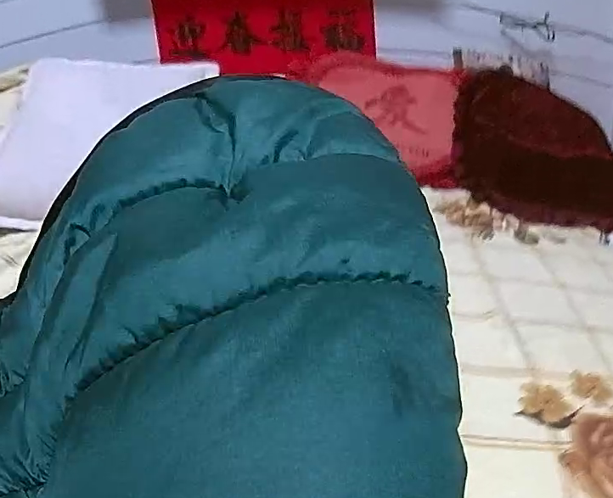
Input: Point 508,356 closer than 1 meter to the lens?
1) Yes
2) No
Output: 1
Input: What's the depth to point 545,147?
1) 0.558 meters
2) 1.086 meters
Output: 2
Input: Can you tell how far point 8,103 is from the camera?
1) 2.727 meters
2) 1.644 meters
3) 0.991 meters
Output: 3
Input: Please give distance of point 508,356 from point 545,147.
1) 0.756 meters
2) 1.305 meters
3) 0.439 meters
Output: 1
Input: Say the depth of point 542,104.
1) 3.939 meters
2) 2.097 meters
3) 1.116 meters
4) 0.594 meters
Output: 3
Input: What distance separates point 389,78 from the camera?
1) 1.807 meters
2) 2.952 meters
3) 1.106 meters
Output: 3
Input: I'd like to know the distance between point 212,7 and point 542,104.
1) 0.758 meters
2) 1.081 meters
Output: 1
